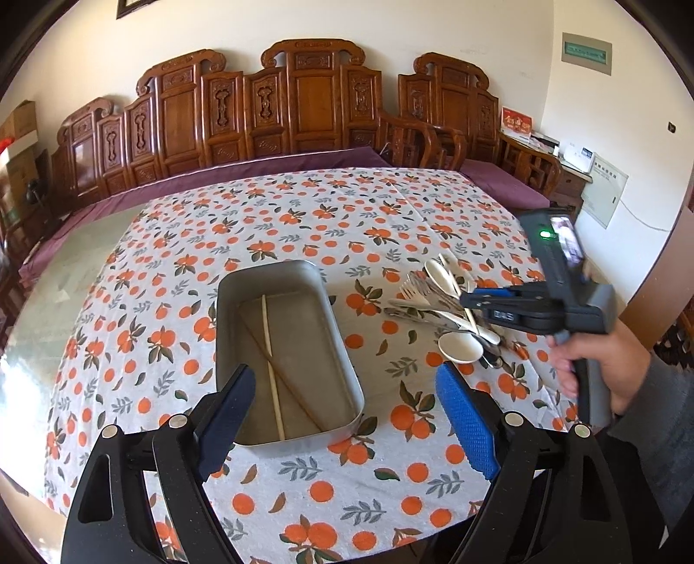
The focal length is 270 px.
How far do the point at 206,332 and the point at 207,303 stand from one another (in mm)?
53

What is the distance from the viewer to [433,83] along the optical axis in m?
1.088

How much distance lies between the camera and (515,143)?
1152 mm

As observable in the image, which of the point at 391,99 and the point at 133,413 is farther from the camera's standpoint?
the point at 391,99

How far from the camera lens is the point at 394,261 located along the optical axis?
0.416 m

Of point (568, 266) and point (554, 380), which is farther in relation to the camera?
point (554, 380)

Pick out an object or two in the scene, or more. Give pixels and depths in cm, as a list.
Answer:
- orange-print tablecloth (303, 208): 53.1 cm
- rectangular grey metal tray (288, 352): 29.4 cm
- darker brown chopstick (282, 377): 27.1 cm

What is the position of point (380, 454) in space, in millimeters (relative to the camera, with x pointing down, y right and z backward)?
(150, 32, -218)

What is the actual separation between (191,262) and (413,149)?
0.896m

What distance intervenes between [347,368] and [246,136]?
4.250ft

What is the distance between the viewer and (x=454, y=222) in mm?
524

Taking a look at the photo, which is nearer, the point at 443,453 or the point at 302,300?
the point at 443,453

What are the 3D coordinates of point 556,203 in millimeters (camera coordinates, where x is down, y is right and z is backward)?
(-559, 1280, -1184)

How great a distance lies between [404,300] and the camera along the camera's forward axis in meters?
0.353

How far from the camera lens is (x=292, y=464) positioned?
207 millimetres

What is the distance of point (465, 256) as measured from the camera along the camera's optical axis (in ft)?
1.447

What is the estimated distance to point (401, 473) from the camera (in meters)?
0.204

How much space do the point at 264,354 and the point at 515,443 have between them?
0.272m
